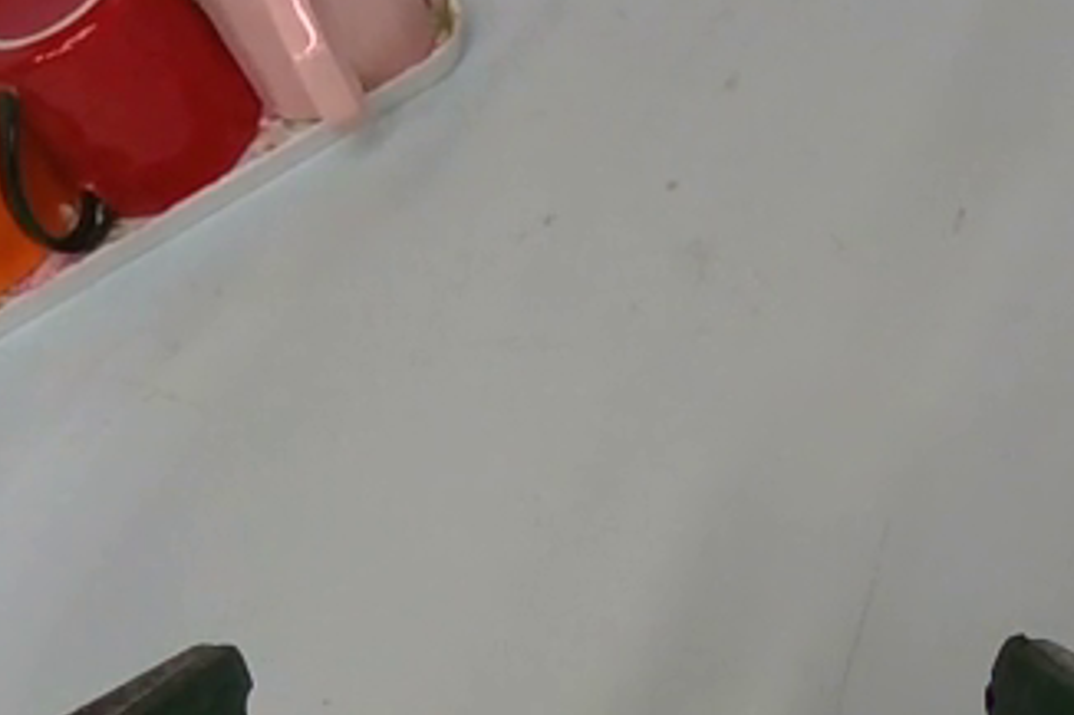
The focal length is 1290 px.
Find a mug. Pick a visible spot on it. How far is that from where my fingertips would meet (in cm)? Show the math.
Where the fingertips would meet: at (617, 668), depth ≈ 14.9 cm
Mug: at (90, 34), depth ≈ 47.3 cm
Forward = object depth − fingertip depth = 47.3 − 14.9 = 32.4 cm
Right of the fingertips ≈ -19.7 cm
Down from the fingertips ≈ -19.7 cm
Straight-line distance = √(forward² + right² + down²) = √(32.4² + (-19.7)² + (-19.7)²) = 42.7 cm
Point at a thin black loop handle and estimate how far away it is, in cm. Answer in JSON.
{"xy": [97, 219], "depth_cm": 52.6}
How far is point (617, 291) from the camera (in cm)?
44.4
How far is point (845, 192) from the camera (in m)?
0.435
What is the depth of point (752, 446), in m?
0.396
